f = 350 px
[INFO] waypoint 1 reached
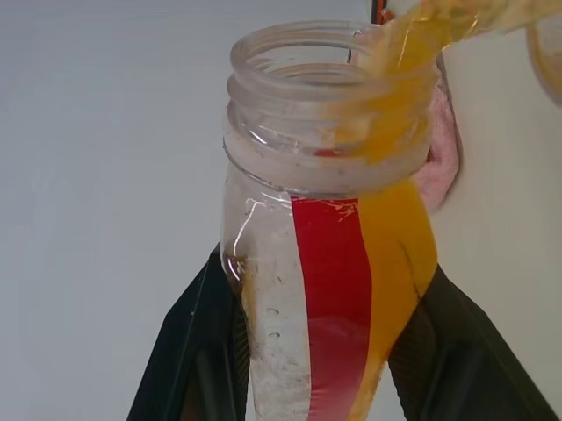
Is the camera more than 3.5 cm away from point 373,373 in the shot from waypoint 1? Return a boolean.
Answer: True
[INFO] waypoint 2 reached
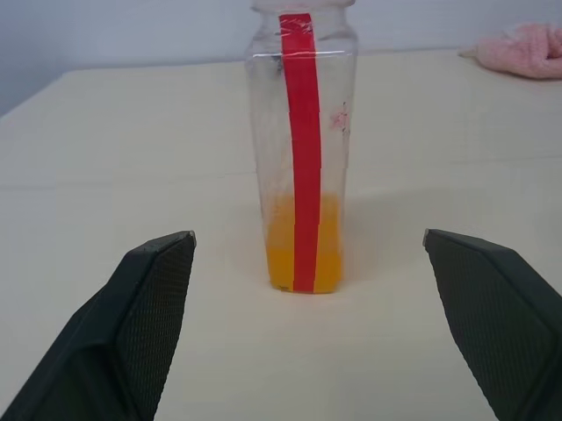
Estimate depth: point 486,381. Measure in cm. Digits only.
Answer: 7.4
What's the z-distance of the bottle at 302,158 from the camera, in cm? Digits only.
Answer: 15.0
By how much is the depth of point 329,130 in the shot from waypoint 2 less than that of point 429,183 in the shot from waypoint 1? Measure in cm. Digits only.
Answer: 26.7
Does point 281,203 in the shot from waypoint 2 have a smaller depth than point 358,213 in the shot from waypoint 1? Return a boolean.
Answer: False
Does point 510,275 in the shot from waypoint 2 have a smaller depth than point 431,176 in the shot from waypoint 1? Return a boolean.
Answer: True
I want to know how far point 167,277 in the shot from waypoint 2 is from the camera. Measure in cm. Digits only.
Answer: 8.0
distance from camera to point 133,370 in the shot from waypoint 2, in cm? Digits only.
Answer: 6.3
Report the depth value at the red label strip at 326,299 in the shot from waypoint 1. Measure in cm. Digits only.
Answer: 6.4
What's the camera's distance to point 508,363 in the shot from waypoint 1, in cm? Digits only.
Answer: 6.2
